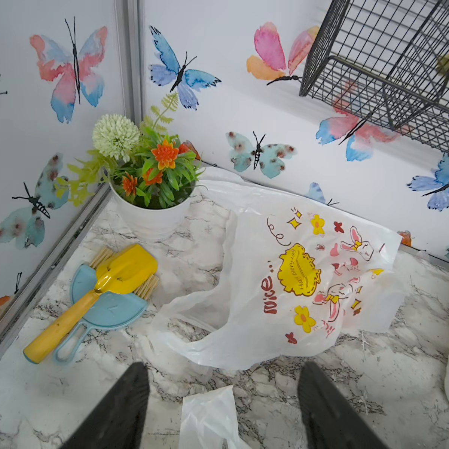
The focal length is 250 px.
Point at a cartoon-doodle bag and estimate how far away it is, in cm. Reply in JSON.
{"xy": [296, 280], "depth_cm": 39.4}
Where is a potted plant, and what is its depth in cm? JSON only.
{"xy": [152, 217], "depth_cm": 36.7}
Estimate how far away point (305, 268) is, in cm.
40.7
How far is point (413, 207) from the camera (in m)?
0.536
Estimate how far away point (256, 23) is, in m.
0.376
